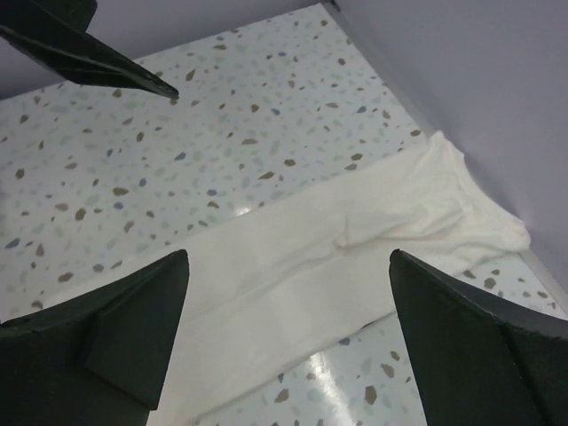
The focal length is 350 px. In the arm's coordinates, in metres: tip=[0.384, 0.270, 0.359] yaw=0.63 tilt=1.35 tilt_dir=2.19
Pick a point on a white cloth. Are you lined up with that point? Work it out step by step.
White cloth: pixel (288, 277)
Going straight down, the gripper lands at: (283, 352)
Gap right in the image ≈ 0.006 m
Gap up in the image ≈ 0.100 m
Image right, in the arm's axes = (cos(yaw), sin(yaw)) = (cos(0.63), sin(0.63)) = (0.808, 0.589)
Image up, in the arm's axes = (-sin(yaw), cos(yaw)) = (-0.589, 0.808)
Move = gap right × image right + gap up × image up = 0.006 × (0.808, 0.589) + 0.100 × (-0.589, 0.808) = (-0.054, 0.084) m
New position = tip + move = (0.384, 0.270) + (-0.054, 0.084) = (0.330, 0.354) m
Distance to move = √((-0.054)² + 0.084²) = 0.100 m
Lined up (within 0.02 m)? 0.100 ≥ 0.02, so no
